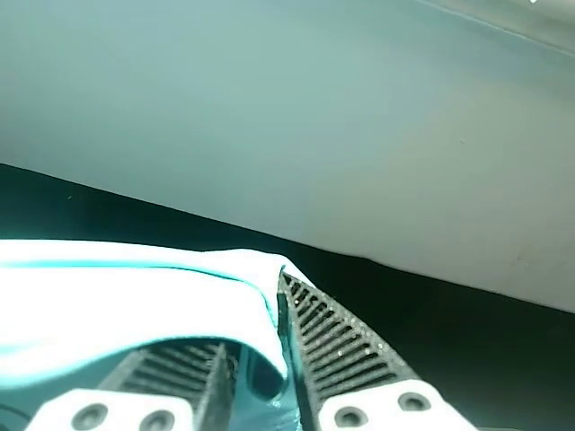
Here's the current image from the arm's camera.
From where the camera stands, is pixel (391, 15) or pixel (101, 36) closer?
pixel (391, 15)

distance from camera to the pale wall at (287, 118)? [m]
0.289 metres

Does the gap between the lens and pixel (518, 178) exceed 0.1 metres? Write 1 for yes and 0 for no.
1

